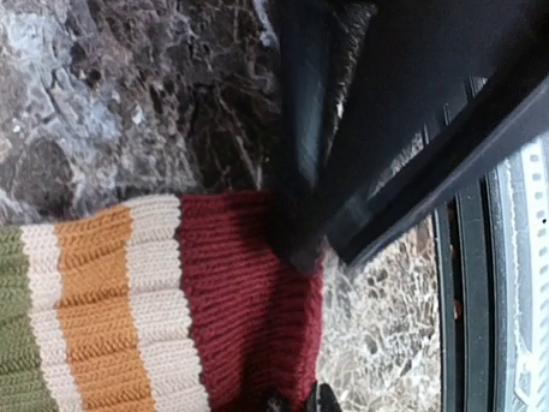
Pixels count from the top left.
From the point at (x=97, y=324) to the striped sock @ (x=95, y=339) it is 0.3 cm.
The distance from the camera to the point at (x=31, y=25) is 7.6 cm.
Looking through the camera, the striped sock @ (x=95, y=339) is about 7.6 cm away.
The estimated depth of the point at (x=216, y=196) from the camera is 9.5 cm.
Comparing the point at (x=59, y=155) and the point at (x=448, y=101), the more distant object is the point at (x=59, y=155).
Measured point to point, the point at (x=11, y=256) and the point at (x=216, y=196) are 4.8 cm apart.
